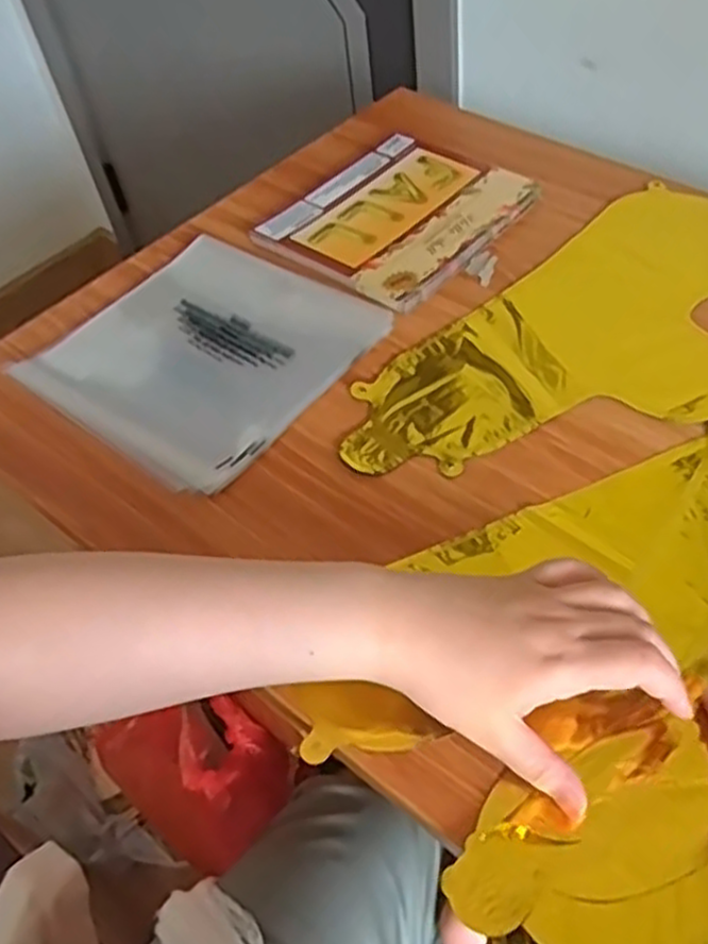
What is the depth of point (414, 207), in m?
0.673
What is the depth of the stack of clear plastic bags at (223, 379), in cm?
59.3
